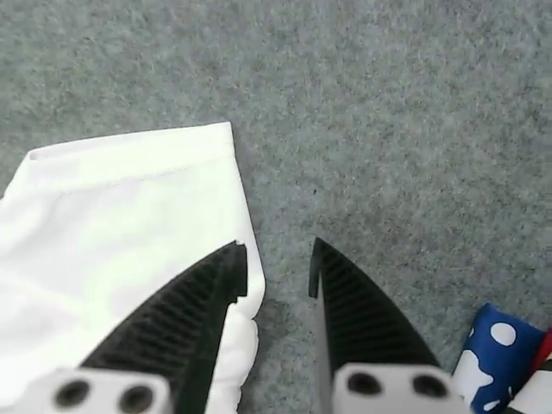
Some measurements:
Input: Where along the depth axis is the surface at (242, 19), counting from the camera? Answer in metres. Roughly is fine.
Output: Roughly 0.18 metres from the viewpoint.
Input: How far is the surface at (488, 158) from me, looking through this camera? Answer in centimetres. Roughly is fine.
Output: It's roughly 20 centimetres from the lens.
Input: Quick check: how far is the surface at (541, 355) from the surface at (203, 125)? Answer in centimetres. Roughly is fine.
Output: Close to 19 centimetres.
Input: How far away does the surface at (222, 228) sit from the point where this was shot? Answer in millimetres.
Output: The camera is 185 millimetres from the surface at (222, 228).
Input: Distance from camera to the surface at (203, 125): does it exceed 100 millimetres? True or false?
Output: true
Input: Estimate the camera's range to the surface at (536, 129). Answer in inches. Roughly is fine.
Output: Estimated at 8 inches.
